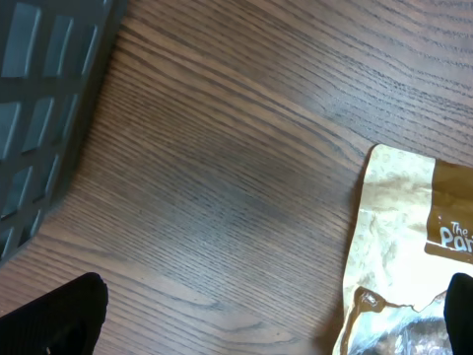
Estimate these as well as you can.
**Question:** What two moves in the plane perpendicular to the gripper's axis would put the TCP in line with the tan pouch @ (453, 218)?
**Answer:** It's 119 millimeters right and 41 millimeters down in the gripper's frame.

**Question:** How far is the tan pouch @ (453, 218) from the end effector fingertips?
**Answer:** About 163 millimeters from the tan pouch @ (453, 218).

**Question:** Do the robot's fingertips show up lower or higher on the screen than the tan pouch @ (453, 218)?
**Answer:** In the picture, the robot's fingertips appear lower than the tan pouch @ (453, 218).

